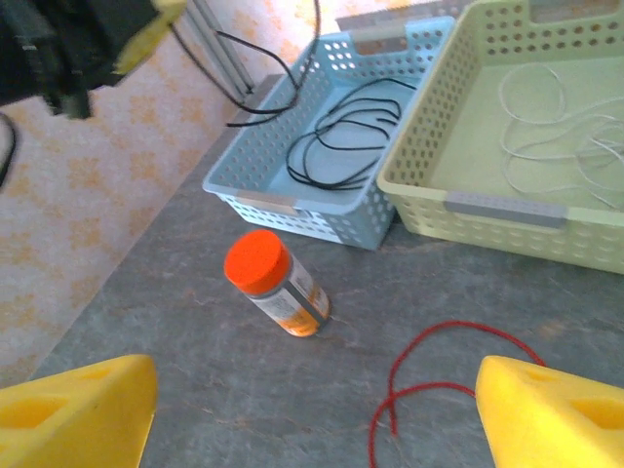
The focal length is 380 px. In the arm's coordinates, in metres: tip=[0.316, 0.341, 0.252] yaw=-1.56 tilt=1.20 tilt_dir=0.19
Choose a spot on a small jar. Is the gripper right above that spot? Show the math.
Small jar: at (260, 267)
Where the gripper would land: below the picture
Offset right in the picture ≈ -0.101 m
Offset up in the picture ≈ 0.136 m
Picture right, in the arm's axes = (cos(yaw), sin(yaw)) = (cos(-1.56), sin(-1.56)) = (0.011, -1.000)
Picture up, in the arm's axes = (-sin(yaw), cos(yaw)) = (1.000, 0.011)
Move = offset right · picture right + offset up · picture up = -0.101 · (0.011, -1.000) + 0.136 · (1.000, 0.011) = (0.135, 0.102) m
New position = tip + move = (0.316, 0.341) + (0.135, 0.102) = (0.451, 0.443) m
Distance to move = √(0.135² + 0.102²) = 0.169 m
Lined up (within 0.02 m)? 0.169 ≥ 0.02, so no
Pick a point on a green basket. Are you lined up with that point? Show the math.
Green basket: at (445, 182)
Where the gripper would land: below the picture
Offset right in the picture ≈ 0.049 m
Offset up in the picture ≈ 0.267 m
Picture right, in the arm's axes = (cos(yaw), sin(yaw)) = (cos(-1.56), sin(-1.56)) = (0.011, -1.000)
Picture up, in the arm's axes = (-sin(yaw), cos(yaw)) = (1.000, 0.011)
Move = offset right · picture right + offset up · picture up = 0.049 · (0.011, -1.000) + 0.267 · (1.000, 0.011) = (0.268, -0.046) m
New position = tip + move = (0.316, 0.341) + (0.268, -0.046) = (0.584, 0.295) m
Distance to move = √(0.268² + (-0.046)²) = 0.272 m
Lined up (within 0.02 m)? 0.272 ≥ 0.02, so no
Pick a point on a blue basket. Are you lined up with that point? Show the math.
Blue basket: at (250, 177)
Where the gripper would land: below the picture
Offset right in the picture ≈ -0.175 m
Offset up in the picture ≈ 0.337 m
Picture right, in the arm's axes = (cos(yaw), sin(yaw)) = (cos(-1.56), sin(-1.56)) = (0.011, -1.000)
Picture up, in the arm's axes = (-sin(yaw), cos(yaw)) = (1.000, 0.011)
Move = offset right · picture right + offset up · picture up = -0.175 · (0.011, -1.000) + 0.337 · (1.000, 0.011) = (0.335, 0.179) m
New position = tip + move = (0.316, 0.341) + (0.335, 0.179) = (0.651, 0.520) m
Distance to move = √(0.335² + 0.179²) = 0.380 m
Lined up (within 0.02 m)? 0.380 ≥ 0.02, so no
